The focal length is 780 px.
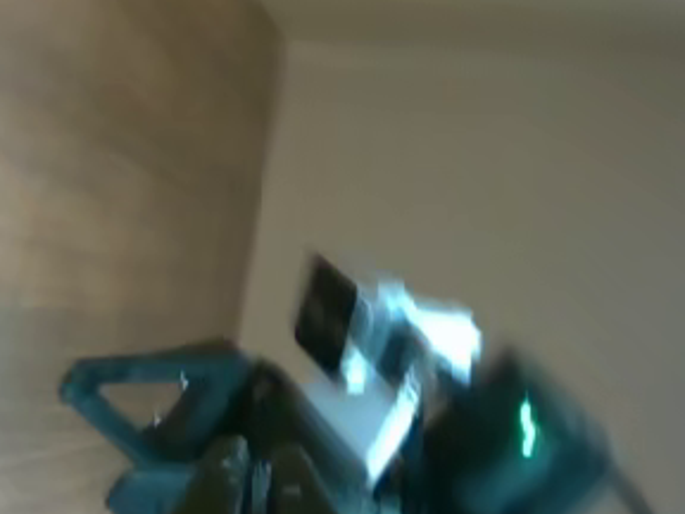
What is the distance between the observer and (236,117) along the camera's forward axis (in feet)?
2.950

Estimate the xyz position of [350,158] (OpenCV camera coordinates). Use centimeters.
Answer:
(0.9, -12.8, 99.8)

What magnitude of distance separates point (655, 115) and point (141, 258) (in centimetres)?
61.2

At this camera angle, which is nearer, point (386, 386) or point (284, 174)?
point (386, 386)

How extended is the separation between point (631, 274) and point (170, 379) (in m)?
0.731

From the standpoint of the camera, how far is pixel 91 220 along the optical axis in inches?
24.99

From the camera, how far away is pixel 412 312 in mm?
293

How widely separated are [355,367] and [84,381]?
0.331 feet

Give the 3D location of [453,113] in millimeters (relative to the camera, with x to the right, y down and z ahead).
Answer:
(137, -182, 978)

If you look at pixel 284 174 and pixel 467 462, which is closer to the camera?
pixel 467 462

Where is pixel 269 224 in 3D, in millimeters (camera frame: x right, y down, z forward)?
(-97, -43, 1013)

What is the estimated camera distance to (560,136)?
0.947m

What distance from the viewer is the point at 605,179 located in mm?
932

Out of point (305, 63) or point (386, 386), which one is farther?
point (305, 63)

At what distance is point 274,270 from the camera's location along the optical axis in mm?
1005

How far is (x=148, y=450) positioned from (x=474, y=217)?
706 millimetres

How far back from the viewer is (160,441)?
0.312 m

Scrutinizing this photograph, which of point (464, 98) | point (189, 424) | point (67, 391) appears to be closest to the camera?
point (67, 391)

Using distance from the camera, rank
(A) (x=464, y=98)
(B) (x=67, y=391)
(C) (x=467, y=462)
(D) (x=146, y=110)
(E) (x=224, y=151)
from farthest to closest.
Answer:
(A) (x=464, y=98)
(E) (x=224, y=151)
(D) (x=146, y=110)
(C) (x=467, y=462)
(B) (x=67, y=391)

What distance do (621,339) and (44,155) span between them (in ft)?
2.179

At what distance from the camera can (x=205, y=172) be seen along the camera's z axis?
84.1 cm

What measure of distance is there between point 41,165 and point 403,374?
0.378 metres

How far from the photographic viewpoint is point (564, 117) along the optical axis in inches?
37.36
